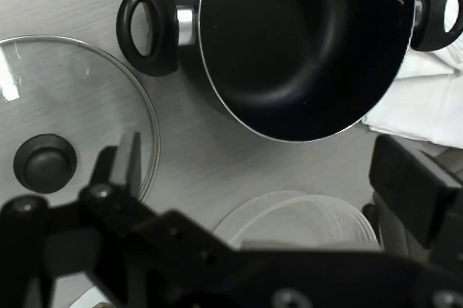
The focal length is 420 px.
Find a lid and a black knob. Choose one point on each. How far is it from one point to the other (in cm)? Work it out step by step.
Lid: at (39, 101), depth ≈ 42.8 cm
Black knob: at (44, 162), depth ≈ 41.5 cm
Difference across the image ≈ 6.1 cm
Depth difference = 42.8 - 41.5 = 1.3 cm
Distance = sqrt(difference across the image^2 + depth difference^2) = sqrt(6.1^2 + 1.3^2) = 6.2 cm
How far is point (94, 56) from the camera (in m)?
0.438
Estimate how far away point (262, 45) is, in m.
0.497
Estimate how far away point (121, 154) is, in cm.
13.9
